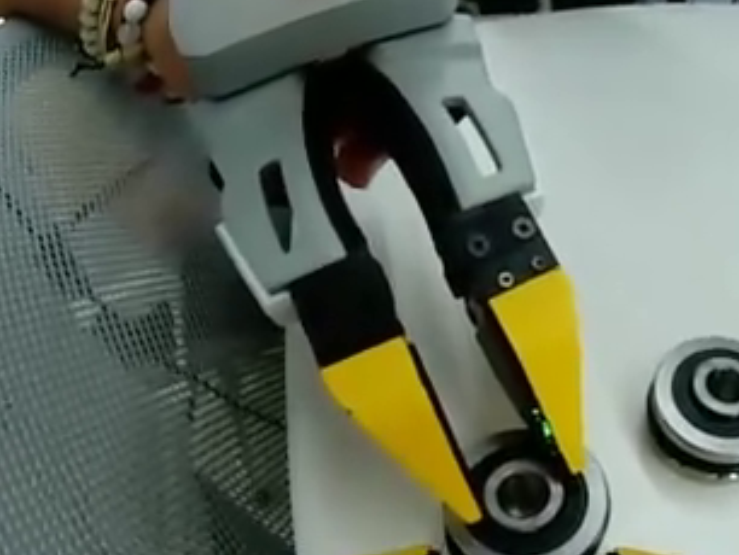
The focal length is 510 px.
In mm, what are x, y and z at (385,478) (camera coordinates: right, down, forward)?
(2, 60, 146)

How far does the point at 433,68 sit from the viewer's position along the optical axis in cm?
12.8

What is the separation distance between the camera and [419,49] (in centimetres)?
12.9

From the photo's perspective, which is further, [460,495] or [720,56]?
[720,56]

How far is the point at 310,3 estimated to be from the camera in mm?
106

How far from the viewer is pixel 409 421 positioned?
11.2 centimetres

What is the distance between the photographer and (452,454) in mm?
110

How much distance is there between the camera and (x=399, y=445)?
0.11m

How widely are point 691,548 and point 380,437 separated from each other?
86mm

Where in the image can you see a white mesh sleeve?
(13, 413)

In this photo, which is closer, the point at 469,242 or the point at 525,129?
the point at 469,242

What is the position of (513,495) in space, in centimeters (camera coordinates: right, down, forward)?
(3.3, 5.3, 11.2)

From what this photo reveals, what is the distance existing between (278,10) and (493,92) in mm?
60

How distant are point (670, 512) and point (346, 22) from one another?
0.15 meters

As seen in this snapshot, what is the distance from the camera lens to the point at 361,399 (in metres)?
0.11

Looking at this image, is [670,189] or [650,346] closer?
[650,346]

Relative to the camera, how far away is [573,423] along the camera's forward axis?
111 millimetres

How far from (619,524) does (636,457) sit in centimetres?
2.2
